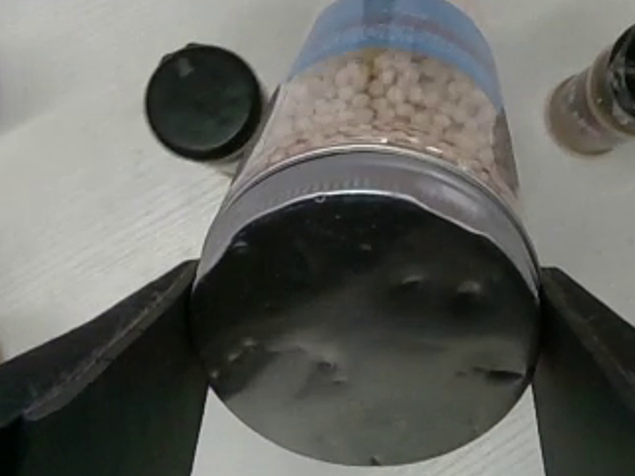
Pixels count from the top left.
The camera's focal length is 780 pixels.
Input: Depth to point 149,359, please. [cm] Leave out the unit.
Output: 11.1
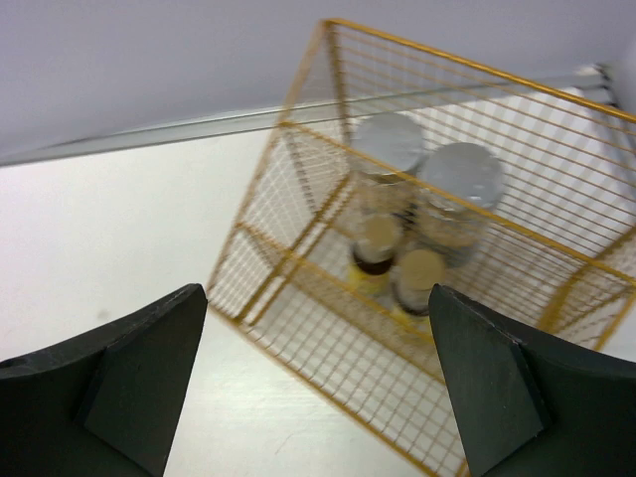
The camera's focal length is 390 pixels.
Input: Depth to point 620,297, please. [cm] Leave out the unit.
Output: 22.0
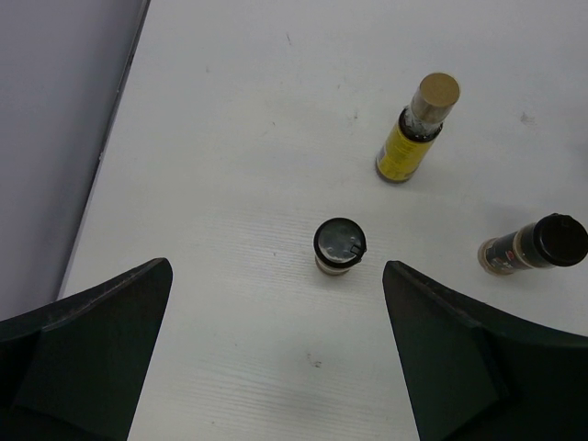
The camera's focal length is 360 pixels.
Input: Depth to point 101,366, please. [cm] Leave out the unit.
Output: 9.6
